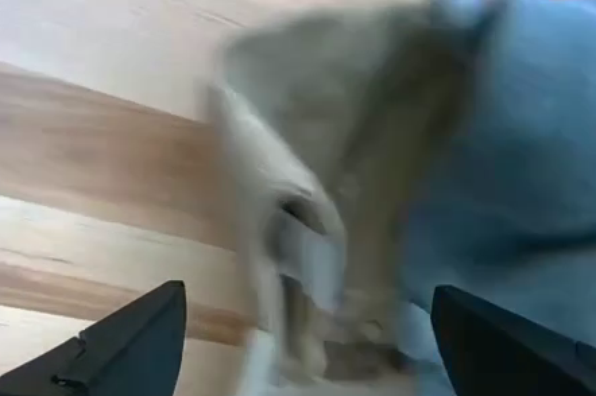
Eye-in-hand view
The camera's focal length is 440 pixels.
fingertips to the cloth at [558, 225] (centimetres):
7
